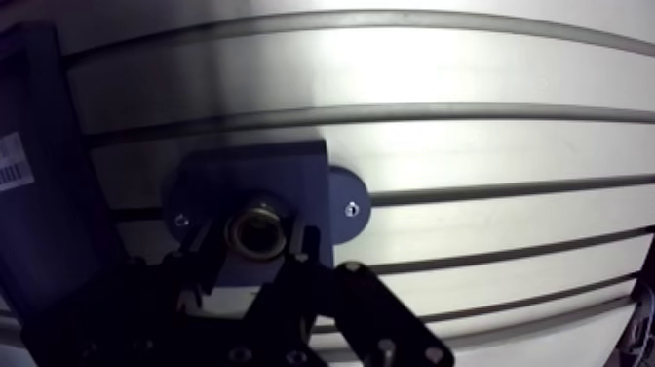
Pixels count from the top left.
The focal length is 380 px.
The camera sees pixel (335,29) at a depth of 17.3 cm.
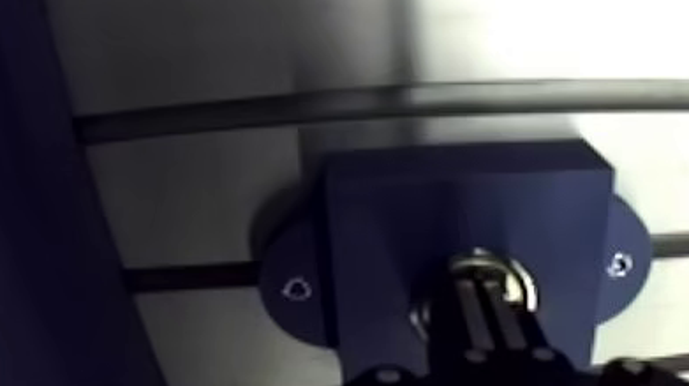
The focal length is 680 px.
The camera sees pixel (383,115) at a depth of 18.6 cm.
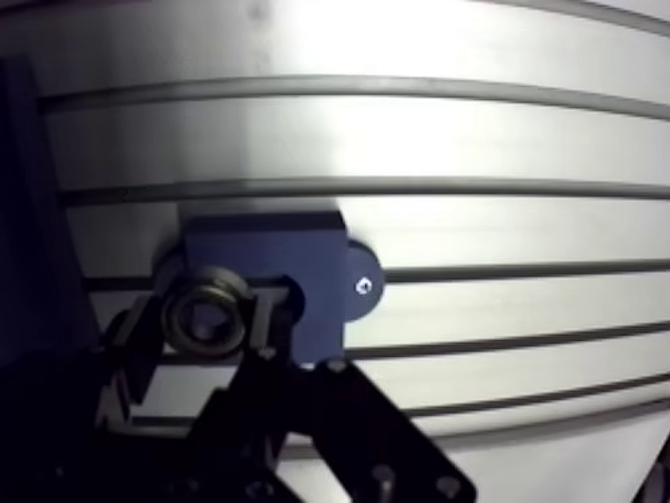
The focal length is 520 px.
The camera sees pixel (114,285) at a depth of 26.4 cm.
